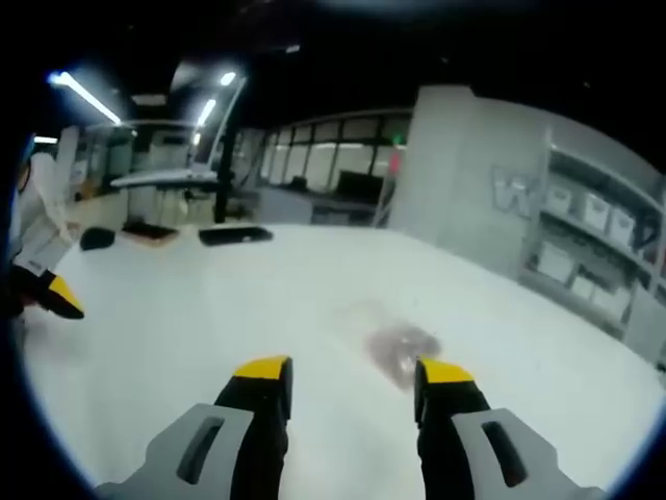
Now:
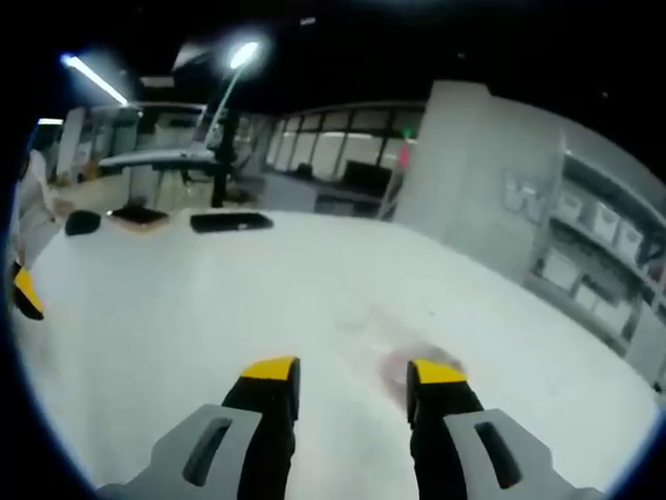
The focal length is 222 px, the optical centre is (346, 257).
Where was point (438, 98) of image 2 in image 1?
[425, 103]
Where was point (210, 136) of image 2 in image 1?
[213, 157]
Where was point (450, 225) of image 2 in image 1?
[443, 228]
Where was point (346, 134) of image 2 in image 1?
[337, 145]
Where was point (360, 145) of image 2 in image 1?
[352, 155]
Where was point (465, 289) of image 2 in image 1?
[453, 284]
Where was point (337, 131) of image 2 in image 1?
[329, 142]
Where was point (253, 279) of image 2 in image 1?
[260, 283]
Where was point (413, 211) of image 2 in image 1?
[406, 216]
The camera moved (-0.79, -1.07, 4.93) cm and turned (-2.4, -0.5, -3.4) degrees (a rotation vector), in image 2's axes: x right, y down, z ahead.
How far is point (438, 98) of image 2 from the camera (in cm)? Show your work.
Match in image 1: (425, 103)
Lens distortion: too large to triangulate
Depth by eye ≈ 222.0 cm
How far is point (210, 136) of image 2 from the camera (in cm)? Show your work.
Match in image 1: (213, 157)
Lens distortion: too large to triangulate
Depth by eye ≈ 33.8 cm
